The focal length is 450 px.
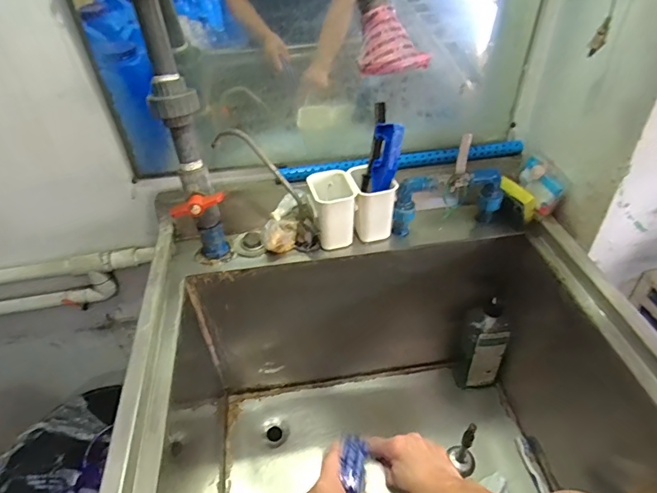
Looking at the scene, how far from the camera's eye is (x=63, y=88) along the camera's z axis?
2.470ft

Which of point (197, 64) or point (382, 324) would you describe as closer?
point (197, 64)

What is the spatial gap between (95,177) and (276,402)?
0.61 m

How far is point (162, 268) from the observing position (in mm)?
757

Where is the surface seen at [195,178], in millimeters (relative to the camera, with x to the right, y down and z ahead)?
(-215, -110, 726)

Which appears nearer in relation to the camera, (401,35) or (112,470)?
(401,35)

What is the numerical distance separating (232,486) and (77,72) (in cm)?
80.0

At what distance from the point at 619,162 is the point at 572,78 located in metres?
0.16

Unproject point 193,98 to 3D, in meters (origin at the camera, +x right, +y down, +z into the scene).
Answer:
(-0.202, -0.220, 0.669)

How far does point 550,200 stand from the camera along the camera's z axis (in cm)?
81.3

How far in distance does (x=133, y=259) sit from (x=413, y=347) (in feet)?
2.15

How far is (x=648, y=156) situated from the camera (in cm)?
65.0

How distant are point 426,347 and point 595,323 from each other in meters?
0.42

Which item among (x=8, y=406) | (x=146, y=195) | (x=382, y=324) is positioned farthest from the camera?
(x=8, y=406)

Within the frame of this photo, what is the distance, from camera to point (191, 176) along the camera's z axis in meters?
0.72

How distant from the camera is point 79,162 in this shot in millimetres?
850

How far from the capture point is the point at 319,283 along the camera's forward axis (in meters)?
1.10

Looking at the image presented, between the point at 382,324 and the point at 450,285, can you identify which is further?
the point at 382,324

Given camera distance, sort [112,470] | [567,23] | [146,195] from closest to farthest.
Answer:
[112,470]
[567,23]
[146,195]

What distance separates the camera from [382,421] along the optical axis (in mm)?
1036

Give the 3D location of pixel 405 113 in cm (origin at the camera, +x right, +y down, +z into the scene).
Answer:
(14.3, -24.6, 83.0)

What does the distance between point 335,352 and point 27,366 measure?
815 millimetres

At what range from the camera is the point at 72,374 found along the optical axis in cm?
121.2
